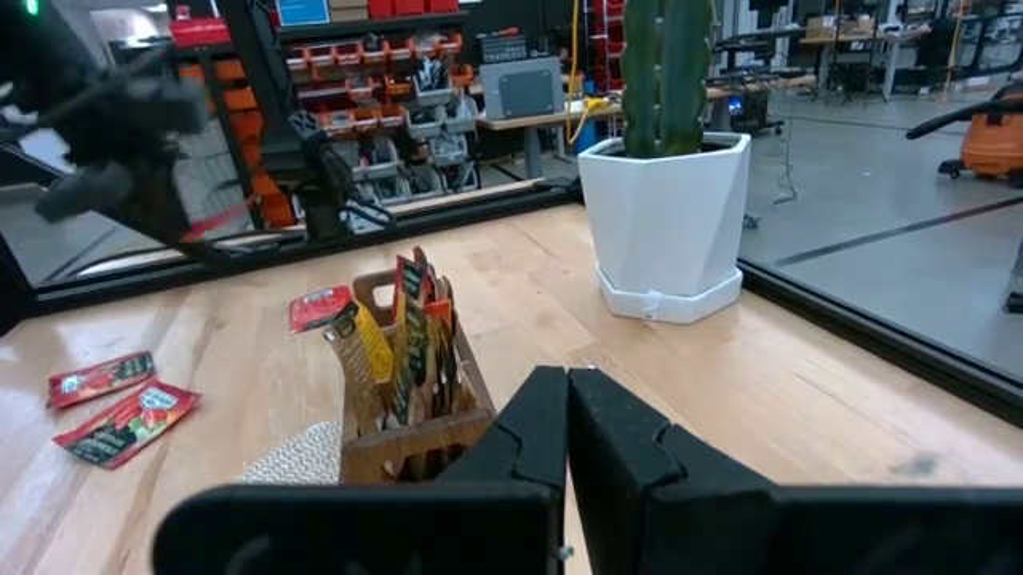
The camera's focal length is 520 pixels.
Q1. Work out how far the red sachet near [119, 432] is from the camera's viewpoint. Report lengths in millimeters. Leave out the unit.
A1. 380

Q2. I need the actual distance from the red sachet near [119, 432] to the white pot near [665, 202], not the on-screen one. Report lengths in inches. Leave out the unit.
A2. 17.5

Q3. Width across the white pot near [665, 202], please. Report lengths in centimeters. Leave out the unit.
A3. 12.4

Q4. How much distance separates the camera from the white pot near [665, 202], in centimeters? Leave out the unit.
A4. 40.0

